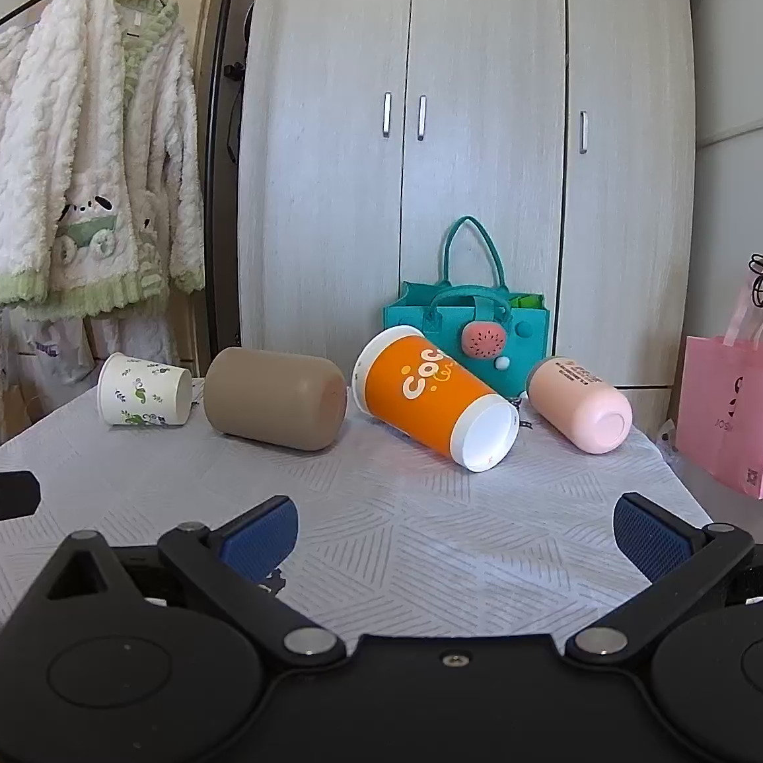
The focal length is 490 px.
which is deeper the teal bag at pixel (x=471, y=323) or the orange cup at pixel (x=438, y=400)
teal bag
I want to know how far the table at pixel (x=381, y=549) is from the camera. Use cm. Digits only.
27.4
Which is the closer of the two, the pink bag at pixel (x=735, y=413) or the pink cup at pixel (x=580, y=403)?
pink cup
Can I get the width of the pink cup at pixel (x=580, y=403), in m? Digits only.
0.058
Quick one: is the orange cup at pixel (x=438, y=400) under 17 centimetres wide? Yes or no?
Yes
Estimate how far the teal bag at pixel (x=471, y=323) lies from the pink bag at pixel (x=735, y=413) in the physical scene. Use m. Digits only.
0.521
